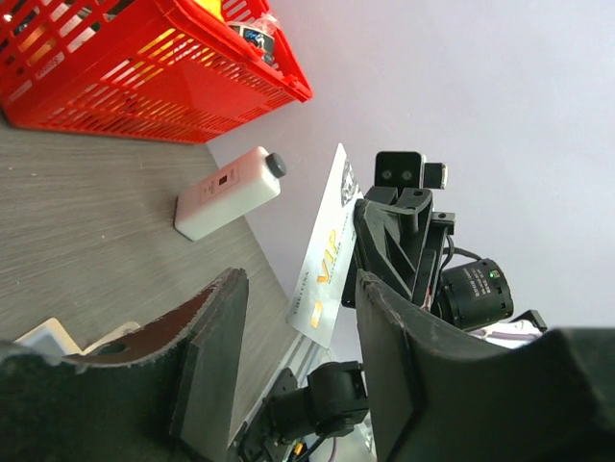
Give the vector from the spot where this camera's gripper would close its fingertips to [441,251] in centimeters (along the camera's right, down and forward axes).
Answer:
(10.3, -0.4, 13.3)

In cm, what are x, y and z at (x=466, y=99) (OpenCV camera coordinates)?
(28.3, -23.9, 67.2)

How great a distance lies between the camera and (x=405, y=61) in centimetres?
68.4

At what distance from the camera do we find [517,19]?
0.630m

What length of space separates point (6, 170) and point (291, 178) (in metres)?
0.490

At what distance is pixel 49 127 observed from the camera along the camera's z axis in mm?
403

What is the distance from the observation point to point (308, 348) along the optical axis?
776 mm

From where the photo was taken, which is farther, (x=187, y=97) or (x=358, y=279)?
(x=187, y=97)

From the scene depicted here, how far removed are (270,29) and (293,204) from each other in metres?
0.323

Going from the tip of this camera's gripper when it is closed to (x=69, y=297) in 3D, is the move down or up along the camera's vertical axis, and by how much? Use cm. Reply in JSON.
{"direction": "down", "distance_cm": 4.3}

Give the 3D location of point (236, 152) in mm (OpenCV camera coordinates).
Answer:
(-149, -167, 785)

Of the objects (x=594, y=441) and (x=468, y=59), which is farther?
(x=468, y=59)

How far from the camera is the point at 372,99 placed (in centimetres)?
71.0

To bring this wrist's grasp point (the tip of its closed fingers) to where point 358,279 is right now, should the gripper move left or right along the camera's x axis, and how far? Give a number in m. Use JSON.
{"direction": "right", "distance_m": 0.021}

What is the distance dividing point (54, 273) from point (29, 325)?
5.7 centimetres

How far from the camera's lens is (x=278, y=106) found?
0.677 meters

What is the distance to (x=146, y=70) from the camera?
0.376 meters

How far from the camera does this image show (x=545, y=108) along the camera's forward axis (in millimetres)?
645

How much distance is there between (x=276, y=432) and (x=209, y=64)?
483mm

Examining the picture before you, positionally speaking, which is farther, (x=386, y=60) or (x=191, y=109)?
(x=386, y=60)

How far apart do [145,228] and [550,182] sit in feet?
2.210

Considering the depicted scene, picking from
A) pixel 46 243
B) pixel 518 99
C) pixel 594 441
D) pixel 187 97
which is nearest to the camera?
pixel 594 441

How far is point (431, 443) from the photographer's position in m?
0.068

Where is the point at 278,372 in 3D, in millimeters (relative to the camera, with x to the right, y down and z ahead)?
(-51, 232, 629)

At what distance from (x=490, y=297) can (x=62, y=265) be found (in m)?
0.397

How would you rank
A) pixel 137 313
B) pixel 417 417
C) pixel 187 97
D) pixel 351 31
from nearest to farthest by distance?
pixel 417 417 → pixel 137 313 → pixel 187 97 → pixel 351 31

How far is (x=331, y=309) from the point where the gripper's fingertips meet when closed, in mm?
39
